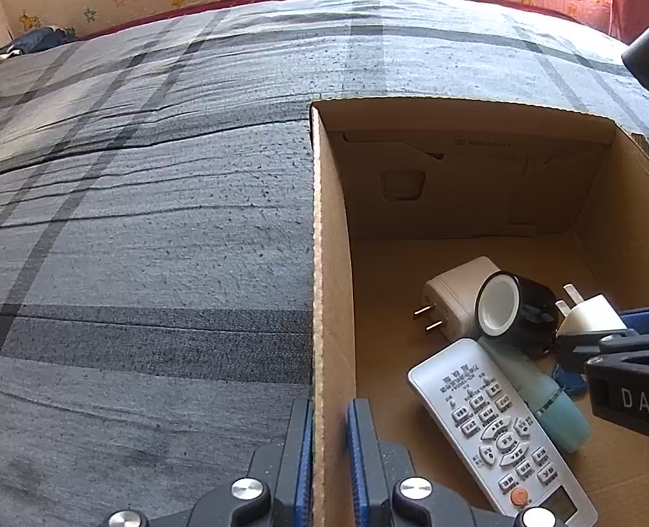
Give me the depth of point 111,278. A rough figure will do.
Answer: approximately 12 in
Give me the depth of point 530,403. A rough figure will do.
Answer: approximately 7 in
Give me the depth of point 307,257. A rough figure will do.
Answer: approximately 11 in
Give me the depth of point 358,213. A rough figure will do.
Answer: approximately 11 in
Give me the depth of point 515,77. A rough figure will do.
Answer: approximately 20 in
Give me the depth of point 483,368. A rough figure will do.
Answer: approximately 8 in
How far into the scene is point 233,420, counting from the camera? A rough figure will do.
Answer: approximately 8 in
